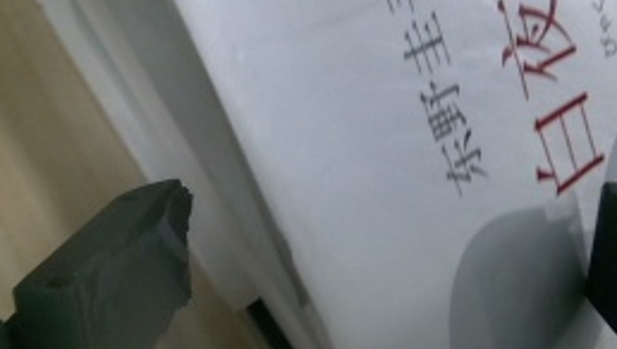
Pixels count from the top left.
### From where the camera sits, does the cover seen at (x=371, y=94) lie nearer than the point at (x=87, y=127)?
Yes

